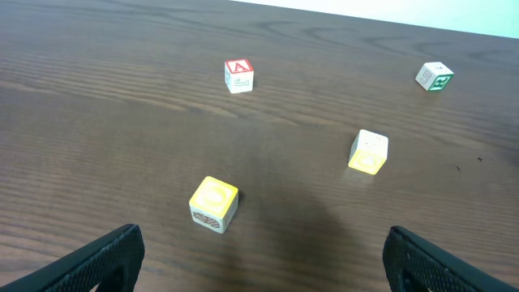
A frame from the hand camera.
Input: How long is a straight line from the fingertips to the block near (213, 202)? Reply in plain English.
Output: The distance from the fingertips to the block near (213, 202) is 116 mm.
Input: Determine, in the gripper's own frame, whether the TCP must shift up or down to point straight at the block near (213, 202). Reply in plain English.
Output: In the end effector's frame, the vertical direction toward the block near (213, 202) is down.
